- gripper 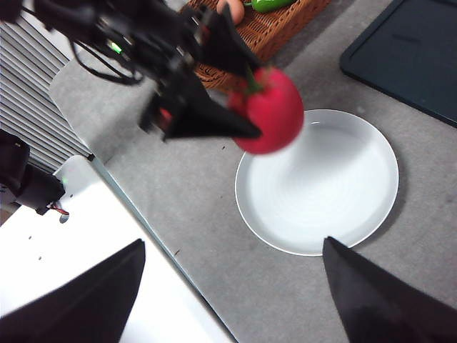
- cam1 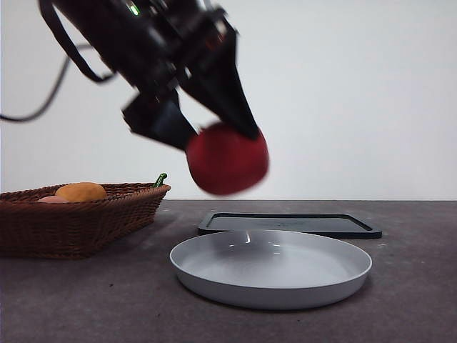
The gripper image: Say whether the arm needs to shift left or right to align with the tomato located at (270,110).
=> right
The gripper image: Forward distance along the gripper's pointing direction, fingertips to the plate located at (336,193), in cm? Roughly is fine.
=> 23 centimeters
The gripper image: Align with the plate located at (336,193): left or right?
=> right
